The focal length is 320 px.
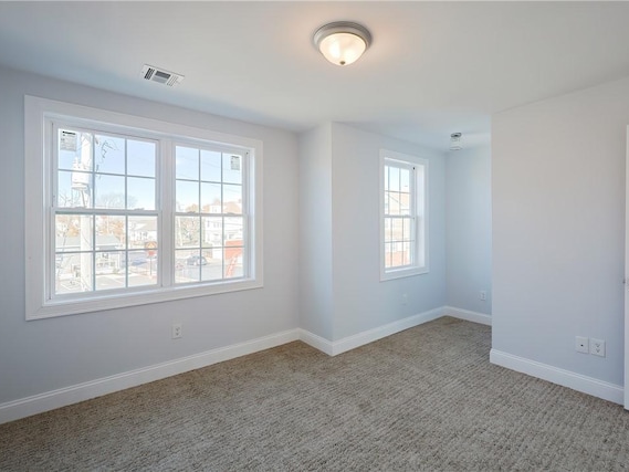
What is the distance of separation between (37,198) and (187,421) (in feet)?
6.41

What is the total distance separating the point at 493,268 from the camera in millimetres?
3066

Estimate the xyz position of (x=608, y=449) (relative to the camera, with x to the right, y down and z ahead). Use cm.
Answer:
(177, 128, 186)

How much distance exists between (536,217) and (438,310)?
225cm

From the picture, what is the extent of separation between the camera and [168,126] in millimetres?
2953

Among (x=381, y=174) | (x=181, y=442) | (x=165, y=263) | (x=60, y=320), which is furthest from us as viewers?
(x=381, y=174)

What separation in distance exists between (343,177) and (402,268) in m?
1.58

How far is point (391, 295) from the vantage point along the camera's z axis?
3977 millimetres

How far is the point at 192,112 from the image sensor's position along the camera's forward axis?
3091 mm

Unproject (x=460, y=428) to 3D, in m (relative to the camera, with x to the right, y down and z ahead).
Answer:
(0.97, 1.28, 2.10)

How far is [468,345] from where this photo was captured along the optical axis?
3.52 metres

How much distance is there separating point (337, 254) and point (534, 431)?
2.11m

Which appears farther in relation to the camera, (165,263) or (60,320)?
(165,263)

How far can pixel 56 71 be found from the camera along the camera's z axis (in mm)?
2355

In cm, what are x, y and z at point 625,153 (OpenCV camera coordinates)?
(230, -61, 228)

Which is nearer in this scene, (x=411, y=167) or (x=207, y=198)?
(x=207, y=198)

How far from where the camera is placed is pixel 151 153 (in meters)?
2.99

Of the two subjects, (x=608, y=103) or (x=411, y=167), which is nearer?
(x=608, y=103)

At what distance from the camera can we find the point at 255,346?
349 centimetres

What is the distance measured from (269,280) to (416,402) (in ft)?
6.34

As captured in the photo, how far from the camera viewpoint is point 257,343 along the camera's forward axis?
3497 mm

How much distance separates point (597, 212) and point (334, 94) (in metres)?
2.30

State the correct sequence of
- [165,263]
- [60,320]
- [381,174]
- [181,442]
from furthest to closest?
[381,174]
[165,263]
[60,320]
[181,442]
